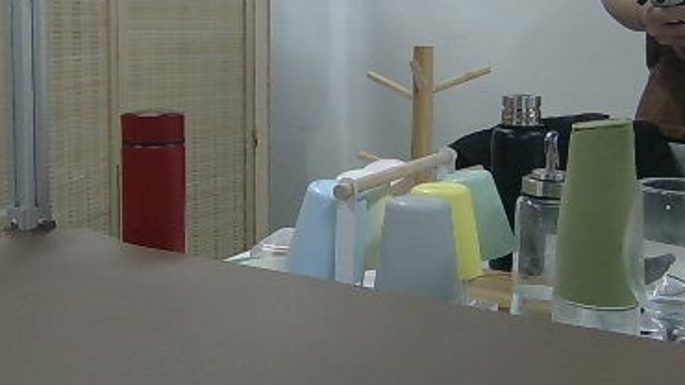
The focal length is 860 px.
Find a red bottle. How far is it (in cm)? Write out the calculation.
Pixel: (154, 134)
Edge pixels: (123, 181), (184, 181)
Span in pixels = 184 - 123 = 61 px
Real span ≈ 5.8 cm
Depth = focal length · real span / span in pixels = 860 · 5.8 / 61 = 81.8 cm
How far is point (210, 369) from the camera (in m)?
0.525
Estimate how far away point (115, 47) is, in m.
1.692
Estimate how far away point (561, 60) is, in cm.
251.4
